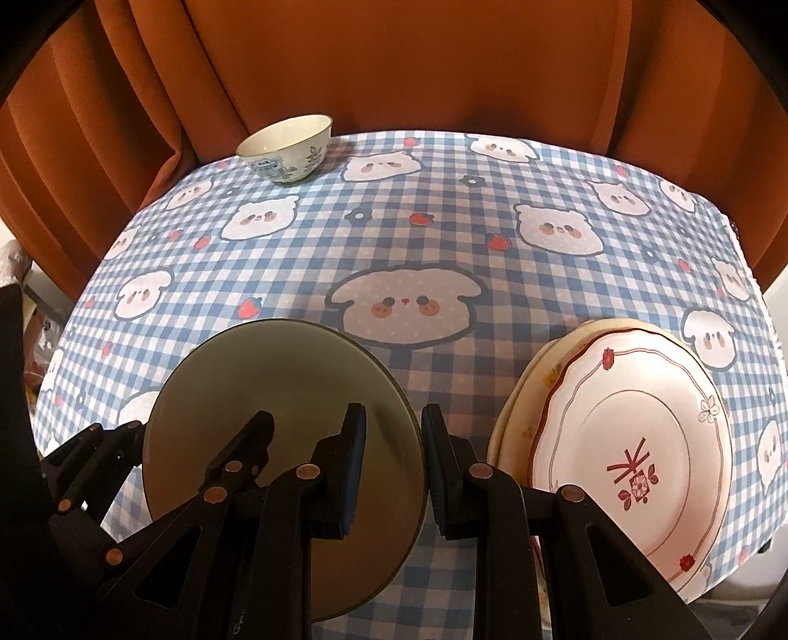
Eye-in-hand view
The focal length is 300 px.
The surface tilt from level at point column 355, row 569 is 44 degrees.
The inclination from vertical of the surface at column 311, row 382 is 38 degrees.
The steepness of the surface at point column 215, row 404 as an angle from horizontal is 59 degrees.
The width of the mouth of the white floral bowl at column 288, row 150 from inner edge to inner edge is 11.5 centimetres.
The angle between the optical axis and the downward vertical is 33 degrees.
